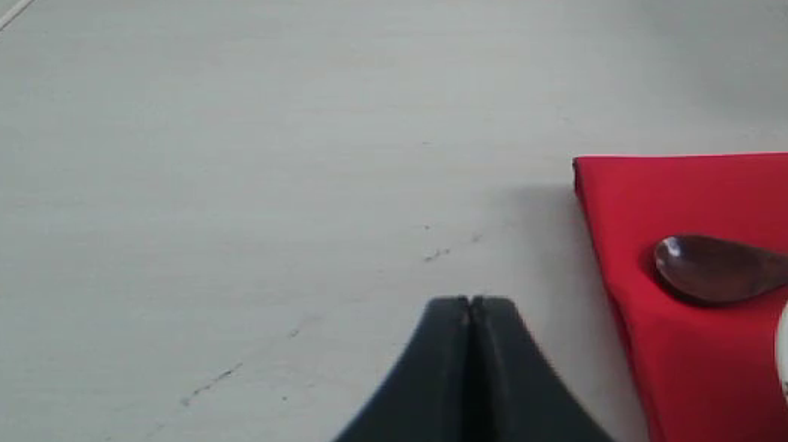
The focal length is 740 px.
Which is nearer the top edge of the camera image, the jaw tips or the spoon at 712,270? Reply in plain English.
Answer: The spoon at 712,270 is nearer the top of the camera image than the jaw tips.
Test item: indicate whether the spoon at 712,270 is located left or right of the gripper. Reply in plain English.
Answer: Right, no doubt.
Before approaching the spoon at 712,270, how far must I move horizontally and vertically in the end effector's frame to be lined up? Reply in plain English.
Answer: Shift 113 millimeters to the right and 102 millimeters down.
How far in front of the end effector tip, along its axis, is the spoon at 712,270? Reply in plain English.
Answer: 206 millimeters ahead.
